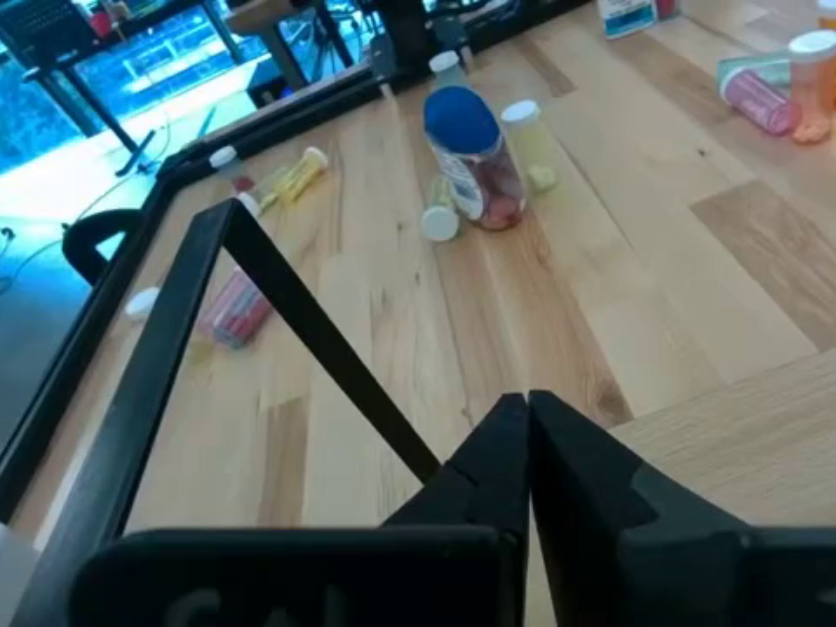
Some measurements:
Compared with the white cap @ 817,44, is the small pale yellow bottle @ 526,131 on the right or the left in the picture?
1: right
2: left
2
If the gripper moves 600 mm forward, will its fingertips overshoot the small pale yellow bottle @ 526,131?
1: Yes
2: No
1
